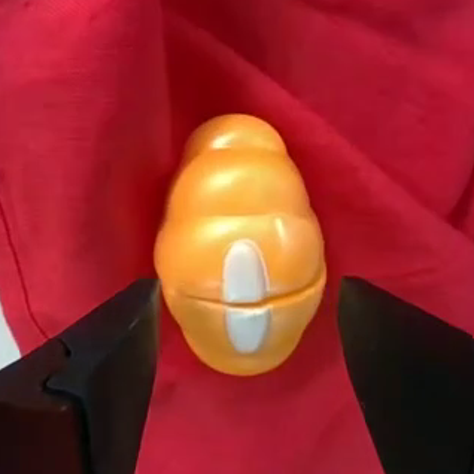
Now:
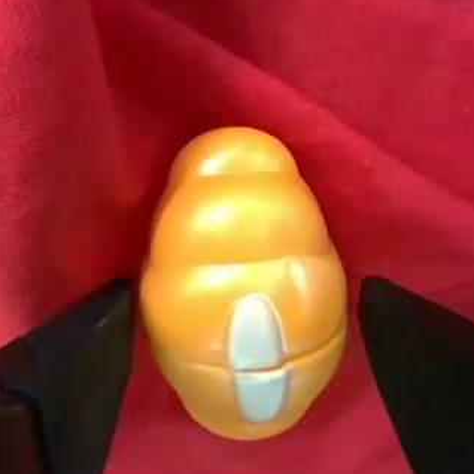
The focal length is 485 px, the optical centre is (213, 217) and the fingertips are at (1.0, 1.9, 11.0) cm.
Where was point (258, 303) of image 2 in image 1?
[247, 248]
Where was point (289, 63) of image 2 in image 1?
[297, 82]
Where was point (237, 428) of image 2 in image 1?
[228, 361]
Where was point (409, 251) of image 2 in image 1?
[379, 241]
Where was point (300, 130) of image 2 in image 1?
[301, 133]
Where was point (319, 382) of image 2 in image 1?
[296, 328]
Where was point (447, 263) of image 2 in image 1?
[407, 252]
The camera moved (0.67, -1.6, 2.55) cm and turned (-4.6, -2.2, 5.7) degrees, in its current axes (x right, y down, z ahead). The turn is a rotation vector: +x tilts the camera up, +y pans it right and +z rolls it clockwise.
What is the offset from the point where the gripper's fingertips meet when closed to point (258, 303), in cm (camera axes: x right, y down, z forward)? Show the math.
Same point in image 1: (247, 248)
Lens distortion: small
Corrected for the turn = (247, 248) rotated by (4.6, 2.2, -5.7) degrees = (267, 205)
Disparity in y = 205 − 303 = -98 px
Pixels from centre = 205 − 217 = -12 px
Depth = (focal length × move down − pixels from centre × move ahead) ÷ disparity = (485 × (-1.6) − (-12) × 2.55) ÷ (-98) = (-776 − (-30.6)) ÷ (-98) = -745.4 ÷ (-98) = 7.6 cm
Right of the camera = (x − centre x) × depth ÷ focal length = (258 − 213) × 7.6 ÷ 485 = 0.7 cm
Down from the camera = (y − centre y) × depth ÷ focal length = (303 − 217) × 7.6 ÷ 485 = 1.3 cm
From the fingertips = (right, down, depth) − fingertips = (0.7, 1.3, 7.6) − (1.0, 1.9, 11.0) = (-0.3, -0.6, -3.4) cm
Would the fingertips close on that exact spot? maybe
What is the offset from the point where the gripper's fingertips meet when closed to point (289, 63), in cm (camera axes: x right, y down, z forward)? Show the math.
Same point in image 1: (297, 82)
Lens distortion: small
Corrected for the turn = (297, 82) rotated by (4.6, 2.2, -5.7) degrees = (303, 29)
Disparity in y = 29 − 63 = -34 px
Pixels from centre = 29 − 217 = -188 px
Depth = (focal length × move down − pixels from centre × move ahead) ÷ disparity = (485 × (-1.6) − (-188) × 2.55) ÷ (-34) = (-776 − (-479.4)) ÷ (-34) = -296.6 ÷ (-34) = 8.7 cm
Right of the camera = (x − centre x) × depth ÷ focal length = (289 − 213) × 8.7 ÷ 485 = 1.4 cm
Down from the camera = (y − centre y) × depth ÷ focal length = (63 − 217) × 8.7 ÷ 485 = -2.8 cm
From the fingertips = (right, down, depth) − fingertips = (1.4, -2.8, 8.7) − (1.0, 1.9, 11.0) = (0.4, -4.7, -2.3) cm
Would the fingertips close on that exact spot? no
